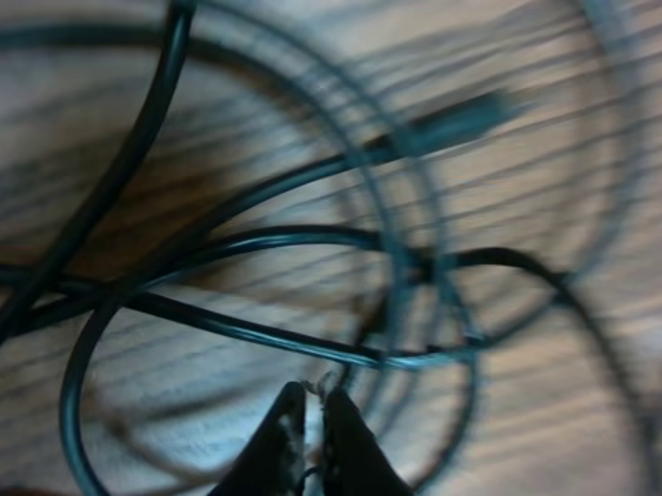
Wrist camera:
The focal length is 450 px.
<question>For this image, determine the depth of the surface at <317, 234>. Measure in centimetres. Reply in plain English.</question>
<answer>The camera is separated from the surface at <317, 234> by 11.8 centimetres.</answer>
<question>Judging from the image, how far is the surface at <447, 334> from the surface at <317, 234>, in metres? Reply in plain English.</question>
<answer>A string stretched from the surface at <447, 334> to the surface at <317, 234> would measure 0.053 metres.</answer>
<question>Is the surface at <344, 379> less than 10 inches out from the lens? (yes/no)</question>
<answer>yes</answer>
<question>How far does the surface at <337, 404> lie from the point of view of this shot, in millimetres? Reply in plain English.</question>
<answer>The surface at <337, 404> has a depth from the camera of 81 millimetres.</answer>
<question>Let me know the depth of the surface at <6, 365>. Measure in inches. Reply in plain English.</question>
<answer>The surface at <6, 365> sits 4.1 inches from the camera.</answer>
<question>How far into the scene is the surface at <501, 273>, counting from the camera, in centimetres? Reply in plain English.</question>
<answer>The surface at <501, 273> has a depth from the camera of 13.8 centimetres.</answer>
